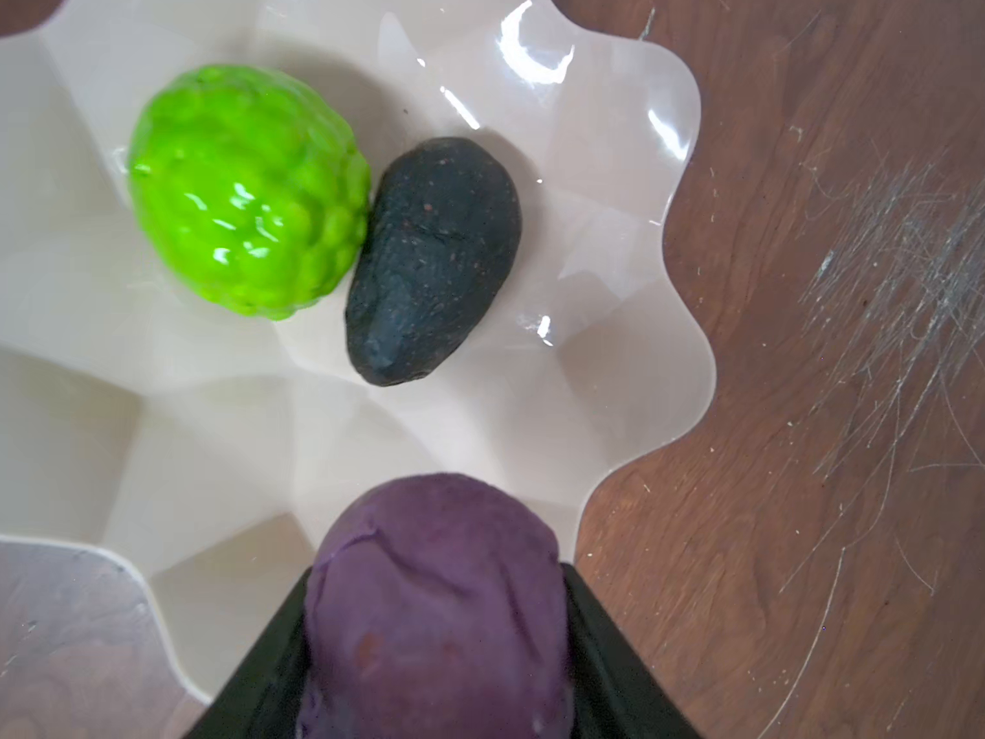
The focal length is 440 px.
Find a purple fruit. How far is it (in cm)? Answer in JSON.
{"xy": [435, 602], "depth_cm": 6.9}
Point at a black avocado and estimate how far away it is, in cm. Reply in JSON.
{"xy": [444, 222], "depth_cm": 14.6}
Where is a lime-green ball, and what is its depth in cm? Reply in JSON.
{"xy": [245, 162], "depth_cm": 11.8}
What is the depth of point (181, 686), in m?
0.196
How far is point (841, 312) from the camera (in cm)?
23.8
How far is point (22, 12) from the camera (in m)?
0.178
